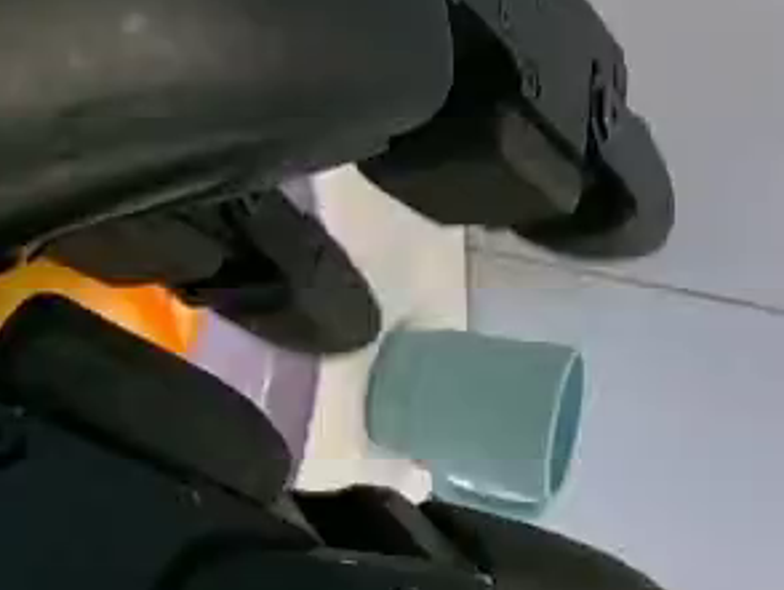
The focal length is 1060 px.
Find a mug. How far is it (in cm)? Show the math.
Position in the image: (481, 415)
Opposite edges: (366, 407), (578, 436)
Size in the image = √((578 - 366)² + (436 - 407)²) = 214 px
Real size ≈ 10.2 cm
Depth = focal length · real size / size in the image = 1060 · 10.2 / 214 = 50.5 cm
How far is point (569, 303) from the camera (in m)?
0.588
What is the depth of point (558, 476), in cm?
50.6
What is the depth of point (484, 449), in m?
0.481
